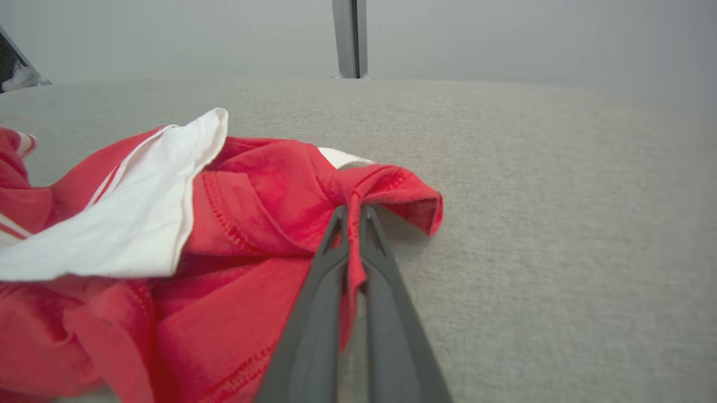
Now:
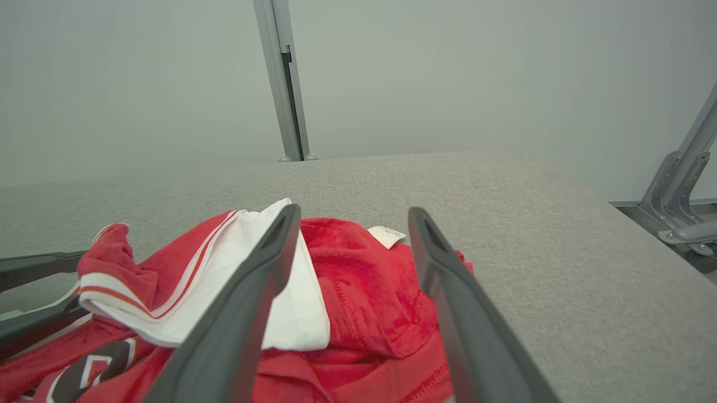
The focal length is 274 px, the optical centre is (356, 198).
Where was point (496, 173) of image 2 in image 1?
[635, 124]
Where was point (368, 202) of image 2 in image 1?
[441, 143]
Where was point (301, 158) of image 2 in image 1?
[357, 77]
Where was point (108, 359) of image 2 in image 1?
moved
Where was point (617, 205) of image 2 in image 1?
out of view
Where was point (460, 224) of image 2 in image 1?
[579, 195]
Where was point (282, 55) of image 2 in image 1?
out of view
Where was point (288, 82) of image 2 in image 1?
out of view
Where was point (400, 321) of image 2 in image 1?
moved
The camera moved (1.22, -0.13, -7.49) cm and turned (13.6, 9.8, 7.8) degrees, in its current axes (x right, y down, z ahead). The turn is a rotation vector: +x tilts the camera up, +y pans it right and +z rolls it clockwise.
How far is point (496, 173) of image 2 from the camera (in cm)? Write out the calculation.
In image 1: (635, 124)
Lens distortion: too large to triangulate
Depth by eye ≈ 35.3 cm
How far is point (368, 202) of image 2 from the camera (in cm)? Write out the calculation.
In image 1: (441, 143)
Lens distortion: small
With the camera's turn undone = (441, 143) rotated by (-13.6, -9.8, -7.8) degrees = (387, 202)
Parallax in x = 387 - 368 = 19 px
Pixels from centre = 387 - 356 = 31 px
Depth = (focal length × move right - pixels from centre × move ahead) / parallax = (274 × 1.22 - 31 × (-7.49)) / 19 = (334.28 - (-232.19)) / 19 = 566.47 / 19 = 29.8 cm
